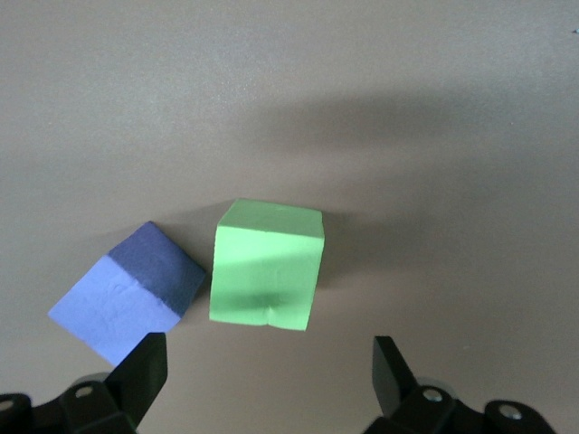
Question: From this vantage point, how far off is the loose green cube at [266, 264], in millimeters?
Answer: About 197 mm from the camera.

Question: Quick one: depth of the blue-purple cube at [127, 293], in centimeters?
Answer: Roughly 21 cm.

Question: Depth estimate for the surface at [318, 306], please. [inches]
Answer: 11 in, roughly.

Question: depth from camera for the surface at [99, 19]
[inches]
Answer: It's roughly 8 in from the lens.

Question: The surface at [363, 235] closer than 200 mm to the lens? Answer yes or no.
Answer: no

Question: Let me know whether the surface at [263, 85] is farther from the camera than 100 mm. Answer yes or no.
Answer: yes

